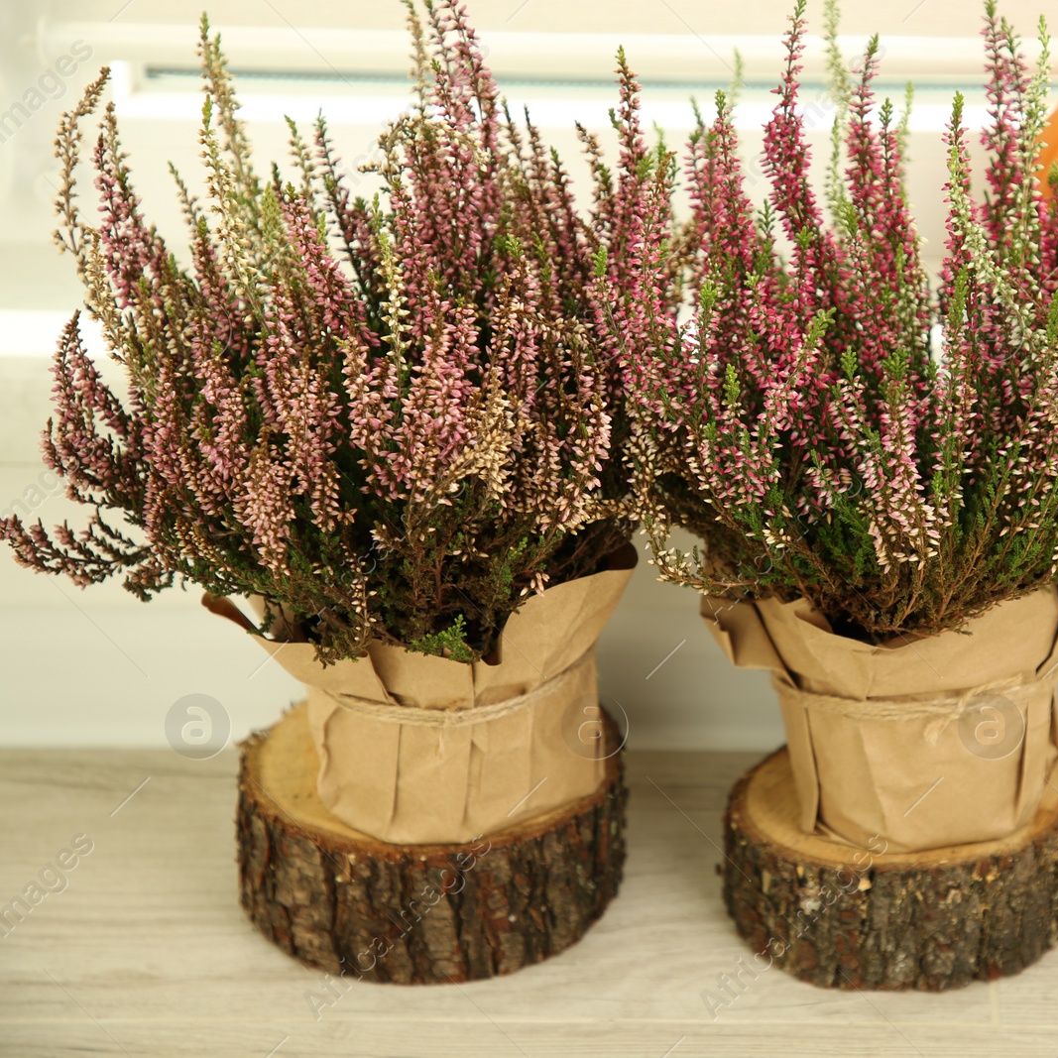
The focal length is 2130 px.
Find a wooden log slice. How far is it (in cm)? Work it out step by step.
Location: (414, 883)
Opposite edges: (240, 856), (611, 896)
Size in the image = sqrt((611 - 240)^2 + (896 - 856)^2) = 373 px
Real size: about 13.9 cm
Distance from the camera = focal length * real size / size in the image = 2130 * 13.9 / 373 = 79.4 cm
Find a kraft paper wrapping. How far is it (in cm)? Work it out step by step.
Location: (454, 745)
Opposite edges: (321, 782), (594, 668)
Size in the image = sqrt((594 - 321)^2 + (782 - 668)^2) = 296 px
Real size: about 10.7 cm
Distance from the camera = focal length * real size / size in the image = 2130 * 10.7 / 296 = 77.0 cm
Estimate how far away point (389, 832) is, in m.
0.78
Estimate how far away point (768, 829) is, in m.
0.80
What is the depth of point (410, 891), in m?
0.78
